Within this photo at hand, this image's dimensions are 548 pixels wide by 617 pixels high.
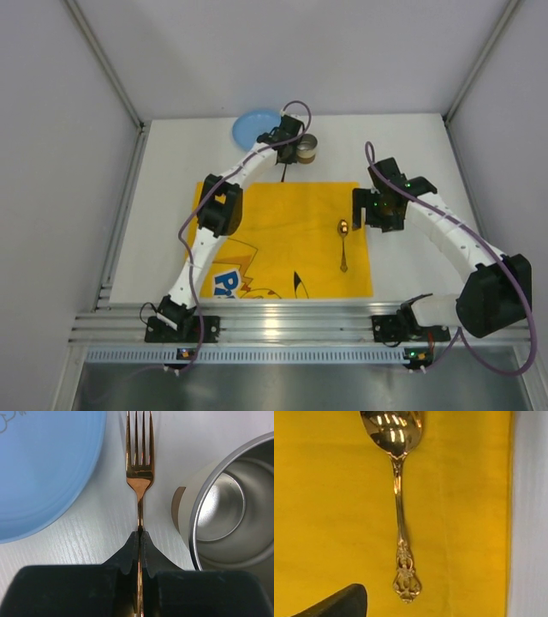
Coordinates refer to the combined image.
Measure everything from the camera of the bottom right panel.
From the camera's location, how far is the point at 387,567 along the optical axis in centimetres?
27.5

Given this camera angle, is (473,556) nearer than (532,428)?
No

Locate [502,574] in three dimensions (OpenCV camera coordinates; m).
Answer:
(0.064, 0.042, 0.254)

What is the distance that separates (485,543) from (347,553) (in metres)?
0.100

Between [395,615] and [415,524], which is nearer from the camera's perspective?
[415,524]

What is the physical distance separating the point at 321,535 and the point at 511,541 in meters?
0.134

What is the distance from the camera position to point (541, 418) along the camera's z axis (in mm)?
203

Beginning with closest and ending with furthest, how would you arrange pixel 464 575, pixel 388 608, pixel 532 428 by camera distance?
pixel 532 428
pixel 464 575
pixel 388 608

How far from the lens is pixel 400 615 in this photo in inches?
11.57

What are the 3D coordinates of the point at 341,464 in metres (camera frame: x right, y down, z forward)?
(-0.043, -0.031, 0.247)

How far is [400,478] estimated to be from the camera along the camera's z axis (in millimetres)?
239

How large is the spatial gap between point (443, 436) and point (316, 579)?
0.497 feet

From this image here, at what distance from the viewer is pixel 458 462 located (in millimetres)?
226

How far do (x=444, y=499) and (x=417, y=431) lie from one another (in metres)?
0.047

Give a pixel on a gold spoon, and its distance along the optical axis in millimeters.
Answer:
[395,448], 222 millimeters

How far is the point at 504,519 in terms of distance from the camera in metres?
0.235

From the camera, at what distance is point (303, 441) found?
0.809ft

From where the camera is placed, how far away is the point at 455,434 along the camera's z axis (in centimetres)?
21.9
